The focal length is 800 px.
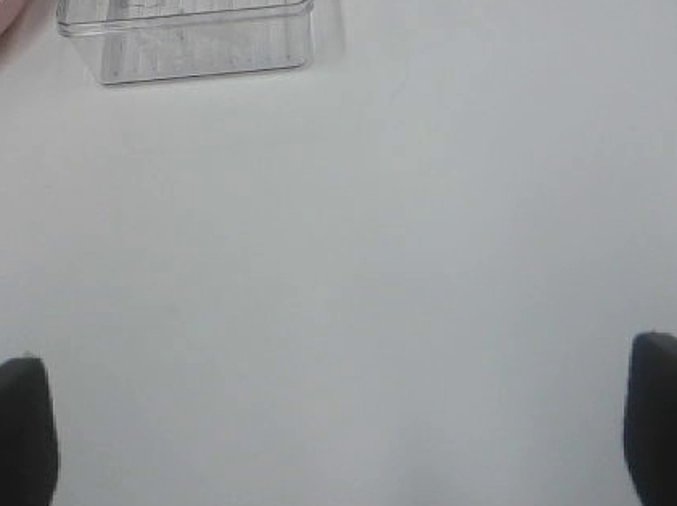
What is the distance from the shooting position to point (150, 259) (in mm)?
383

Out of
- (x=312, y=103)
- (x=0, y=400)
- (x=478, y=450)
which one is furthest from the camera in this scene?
(x=312, y=103)

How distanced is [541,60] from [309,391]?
22.2 centimetres

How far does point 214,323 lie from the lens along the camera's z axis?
14.36 inches

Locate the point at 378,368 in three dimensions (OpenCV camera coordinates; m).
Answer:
(0.017, 0.049, 0.350)

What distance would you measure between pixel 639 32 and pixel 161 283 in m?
0.290

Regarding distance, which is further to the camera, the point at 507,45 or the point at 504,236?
the point at 507,45

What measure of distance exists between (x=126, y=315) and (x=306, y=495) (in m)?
0.116

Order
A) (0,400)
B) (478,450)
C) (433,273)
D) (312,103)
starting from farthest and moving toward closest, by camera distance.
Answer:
(312,103)
(433,273)
(478,450)
(0,400)

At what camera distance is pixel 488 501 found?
0.321m

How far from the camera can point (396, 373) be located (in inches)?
13.73

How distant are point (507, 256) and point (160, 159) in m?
0.182

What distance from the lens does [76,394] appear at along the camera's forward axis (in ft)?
1.155

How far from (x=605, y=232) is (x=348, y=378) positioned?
139 mm

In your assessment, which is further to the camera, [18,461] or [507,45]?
[507,45]

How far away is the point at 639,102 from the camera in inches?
16.36

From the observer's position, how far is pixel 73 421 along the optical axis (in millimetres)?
346

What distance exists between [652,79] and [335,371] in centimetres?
23.1

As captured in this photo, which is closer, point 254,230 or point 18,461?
point 18,461

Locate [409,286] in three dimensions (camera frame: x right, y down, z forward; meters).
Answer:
(0.032, 0.015, 0.369)

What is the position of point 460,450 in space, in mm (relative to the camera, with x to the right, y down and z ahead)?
(49, 79, 332)

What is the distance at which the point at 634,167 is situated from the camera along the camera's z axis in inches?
15.56

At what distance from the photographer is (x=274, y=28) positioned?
0.412m
